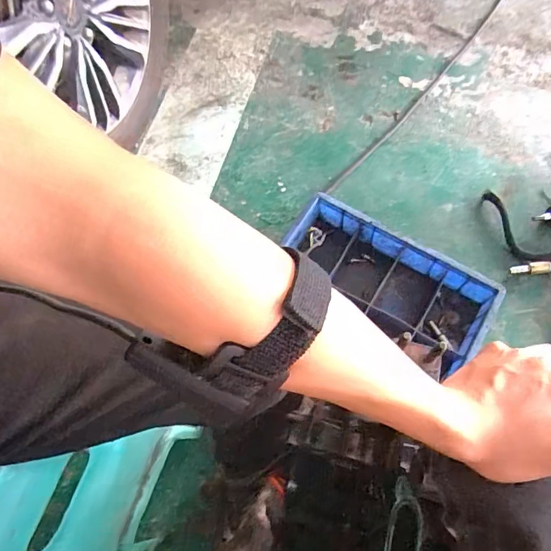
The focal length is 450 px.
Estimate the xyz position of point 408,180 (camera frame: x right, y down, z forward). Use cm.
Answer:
(31.4, -22.2, 101.8)

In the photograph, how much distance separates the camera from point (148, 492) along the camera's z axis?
0.75m

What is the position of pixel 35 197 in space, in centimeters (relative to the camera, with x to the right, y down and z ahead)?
(-7.7, -2.5, 15.5)

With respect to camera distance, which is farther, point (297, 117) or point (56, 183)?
point (297, 117)

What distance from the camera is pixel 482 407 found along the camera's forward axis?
0.27m

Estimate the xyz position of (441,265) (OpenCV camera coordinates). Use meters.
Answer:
(0.340, -0.021, 0.874)

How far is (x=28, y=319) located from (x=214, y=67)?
943 mm

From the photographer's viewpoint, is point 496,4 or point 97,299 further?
point 496,4

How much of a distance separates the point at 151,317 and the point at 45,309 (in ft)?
0.85

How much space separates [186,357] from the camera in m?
0.24

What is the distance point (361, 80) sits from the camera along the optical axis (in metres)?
1.12

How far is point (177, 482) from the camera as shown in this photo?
0.86 meters

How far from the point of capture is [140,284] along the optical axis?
0.17 metres

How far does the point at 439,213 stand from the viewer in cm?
99.4

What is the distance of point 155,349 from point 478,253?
35.46 inches

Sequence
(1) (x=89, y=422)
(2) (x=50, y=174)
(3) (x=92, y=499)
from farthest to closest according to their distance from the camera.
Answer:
(3) (x=92, y=499), (1) (x=89, y=422), (2) (x=50, y=174)

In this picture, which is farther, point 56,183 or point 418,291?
point 418,291

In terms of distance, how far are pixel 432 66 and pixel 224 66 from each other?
0.54 meters

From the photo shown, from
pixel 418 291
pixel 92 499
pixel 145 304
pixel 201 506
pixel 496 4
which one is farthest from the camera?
pixel 496 4

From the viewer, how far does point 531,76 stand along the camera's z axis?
44.19 inches

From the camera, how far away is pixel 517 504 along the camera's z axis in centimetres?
27.4

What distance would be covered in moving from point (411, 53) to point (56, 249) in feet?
4.06
